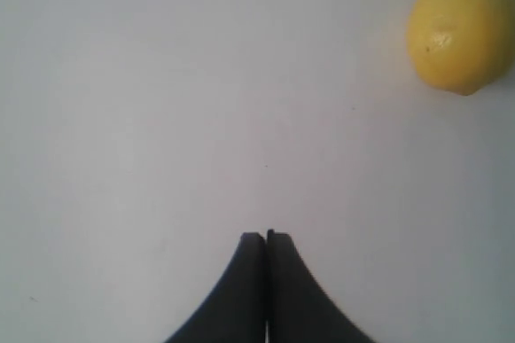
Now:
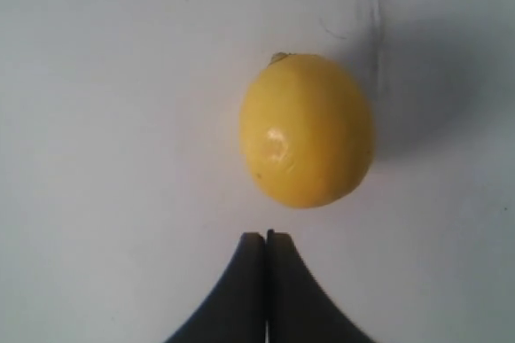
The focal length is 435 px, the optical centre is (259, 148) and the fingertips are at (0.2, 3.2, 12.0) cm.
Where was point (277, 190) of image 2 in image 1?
[440, 65]
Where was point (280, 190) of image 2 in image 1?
[444, 65]
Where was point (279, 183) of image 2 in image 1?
[446, 57]
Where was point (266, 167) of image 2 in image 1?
[435, 44]
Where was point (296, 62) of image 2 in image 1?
out of view
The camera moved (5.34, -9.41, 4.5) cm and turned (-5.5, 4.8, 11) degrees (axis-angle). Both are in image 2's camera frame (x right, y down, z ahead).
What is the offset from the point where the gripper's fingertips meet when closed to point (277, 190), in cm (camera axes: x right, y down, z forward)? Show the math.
In image 1: (440, 65)
Lens distortion: small
With the camera's turn undone = (440, 65) rotated by (5.5, -4.8, -11) degrees = (380, -6)
Parallax in y = -6 - 190 = -196 px
Pixels from centre = -6 - 148 = -154 px
Depth = (focal length * move down - pixels from centre * move ahead) / parallax = (435 * (-9.41) - (-154) * 4.5) / (-196) = (-4093.35 - (-693)) / (-196) = -3400.35 / (-196) = 17.3 cm
Right of the camera = (x - centre x) * depth / focal length = (277 - 259) * 17.3 / 435 = 0.7 cm
Down from the camera = (y - centre y) * depth / focal length = (190 - 148) * 17.3 / 435 = 1.7 cm
From the fingertips = (right, down, depth) - fingertips = (0.7, 1.7, 17.3) - (0.2, 3.2, 12.0) = (0.5, -1.5, 5.3) cm
Would the fingertips close on that exact spot? no
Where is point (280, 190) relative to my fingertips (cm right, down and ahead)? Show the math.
In image 1: (444, 65)
Lens distortion: small
With the camera's turn undone = (444, 65) rotated by (5.5, -4.8, -11) degrees = (384, -6)
Parallax in y = -6 - 190 = -196 px
Pixels from centre = -6 - 148 = -154 px
Depth = (focal length * move down - pixels from centre * move ahead) / parallax = (435 * (-9.41) - (-154) * 4.5) / (-196) = (-4093.35 - (-693)) / (-196) = -3400.35 / (-196) = 17.3 cm
Right of the camera = (x - centre x) * depth / focal length = (280 - 259) * 17.3 / 435 = 0.8 cm
Down from the camera = (y - centre y) * depth / focal length = (190 - 148) * 17.3 / 435 = 1.7 cm
From the fingertips = (right, down, depth) - fingertips = (0.8, 1.7, 17.3) - (0.2, 3.2, 12.0) = (0.6, -1.5, 5.3) cm
Would the fingertips close on that exact spot? no
